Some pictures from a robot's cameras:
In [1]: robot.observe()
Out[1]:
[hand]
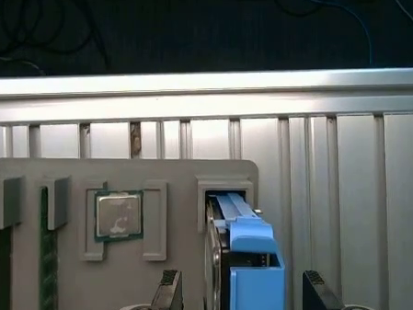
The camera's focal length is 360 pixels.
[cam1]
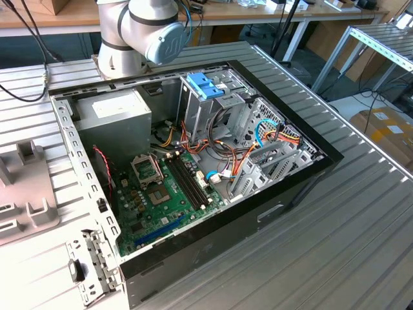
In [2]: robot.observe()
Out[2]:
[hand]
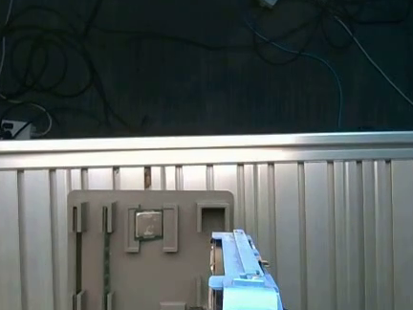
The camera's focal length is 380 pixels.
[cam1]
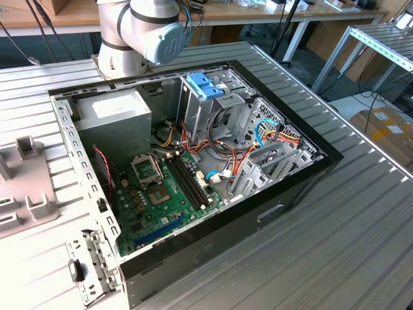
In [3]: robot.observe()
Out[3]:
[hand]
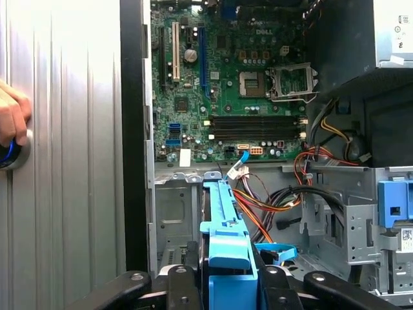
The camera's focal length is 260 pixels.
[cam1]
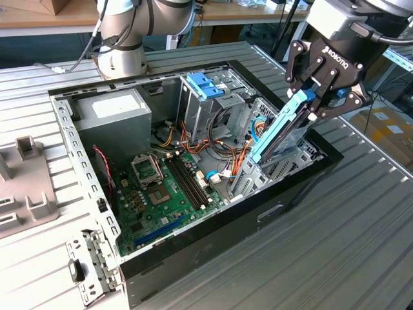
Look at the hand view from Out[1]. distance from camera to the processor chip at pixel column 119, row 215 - 27.9 cm.
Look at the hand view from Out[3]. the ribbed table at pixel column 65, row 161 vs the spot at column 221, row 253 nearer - The spot at column 221, row 253.
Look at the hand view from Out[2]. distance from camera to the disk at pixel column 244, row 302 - 11.4 cm.
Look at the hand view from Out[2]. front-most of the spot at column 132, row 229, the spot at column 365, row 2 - The spot at column 132, row 229.
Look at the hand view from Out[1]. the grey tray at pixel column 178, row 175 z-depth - 28.7 cm.
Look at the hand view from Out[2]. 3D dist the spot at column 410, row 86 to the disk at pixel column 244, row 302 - 148.9 cm.
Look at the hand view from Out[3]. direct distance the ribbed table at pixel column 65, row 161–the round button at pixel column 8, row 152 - 7.2 cm.
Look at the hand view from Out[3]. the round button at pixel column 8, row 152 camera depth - 35.4 cm.
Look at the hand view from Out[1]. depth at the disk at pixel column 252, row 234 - 13.3 cm.
